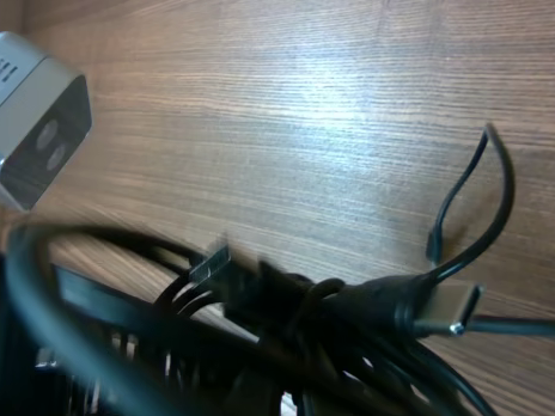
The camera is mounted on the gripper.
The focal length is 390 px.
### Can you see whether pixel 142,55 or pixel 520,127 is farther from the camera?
pixel 142,55

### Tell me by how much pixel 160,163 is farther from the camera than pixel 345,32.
around 0.125 metres

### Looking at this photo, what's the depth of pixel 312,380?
around 0.067 metres

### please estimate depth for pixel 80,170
around 0.496 metres

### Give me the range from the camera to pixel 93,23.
around 0.485 metres

